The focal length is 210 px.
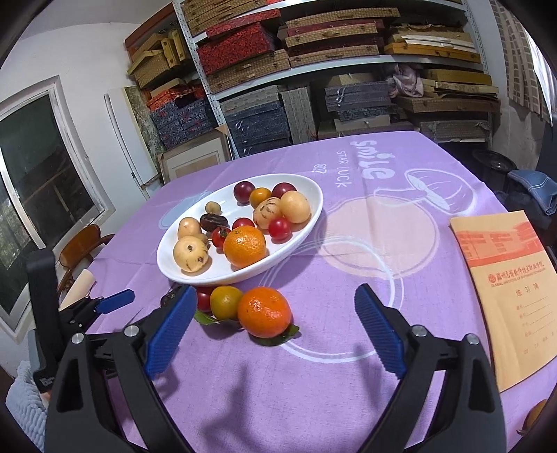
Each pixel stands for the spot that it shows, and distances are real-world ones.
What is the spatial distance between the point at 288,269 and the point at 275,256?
5.1 centimetres

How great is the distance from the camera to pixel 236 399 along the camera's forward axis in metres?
0.137

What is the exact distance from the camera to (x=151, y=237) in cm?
43.5

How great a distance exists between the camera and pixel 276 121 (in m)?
1.241

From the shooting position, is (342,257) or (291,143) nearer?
(342,257)

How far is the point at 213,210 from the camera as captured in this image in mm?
366

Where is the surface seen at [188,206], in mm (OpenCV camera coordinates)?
(-215, -55, 498)

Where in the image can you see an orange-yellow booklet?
(504, 279)

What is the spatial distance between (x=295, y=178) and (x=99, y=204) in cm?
148.7

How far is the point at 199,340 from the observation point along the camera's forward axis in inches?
7.70

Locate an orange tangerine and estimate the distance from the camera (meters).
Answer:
[264, 312], 0.163 meters

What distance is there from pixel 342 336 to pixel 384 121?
1.294 meters

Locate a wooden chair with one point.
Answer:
[83,244]

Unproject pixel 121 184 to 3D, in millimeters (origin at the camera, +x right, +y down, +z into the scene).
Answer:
(-1105, -317, 1221)

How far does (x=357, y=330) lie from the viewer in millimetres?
161

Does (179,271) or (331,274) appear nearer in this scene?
(331,274)

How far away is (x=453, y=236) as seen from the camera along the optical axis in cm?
19.2

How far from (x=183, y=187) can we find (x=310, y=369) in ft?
2.136

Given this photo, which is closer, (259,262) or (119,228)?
(259,262)

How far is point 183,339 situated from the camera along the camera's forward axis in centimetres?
20.0
